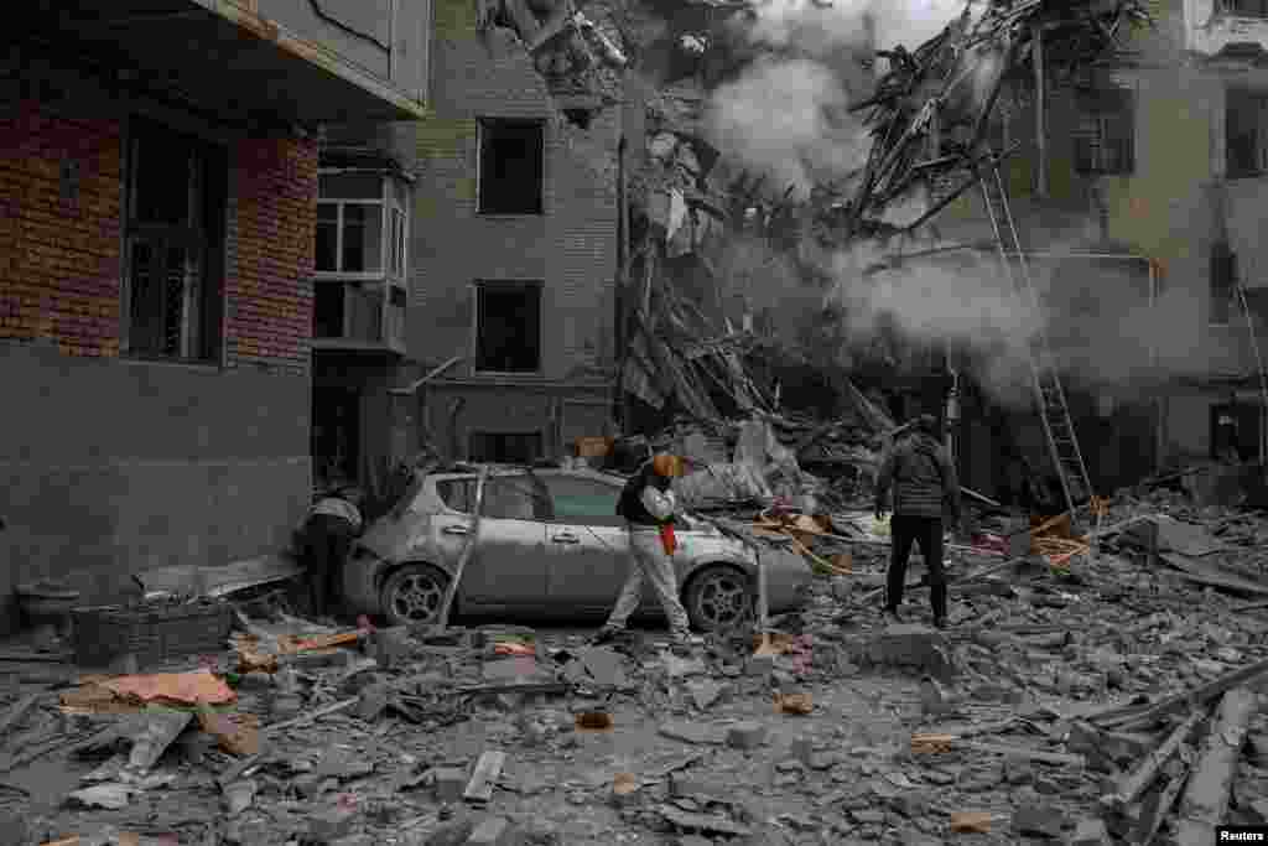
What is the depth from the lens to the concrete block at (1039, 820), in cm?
439.1
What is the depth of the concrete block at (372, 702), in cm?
610.9
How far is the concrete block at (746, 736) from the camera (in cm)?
566.4
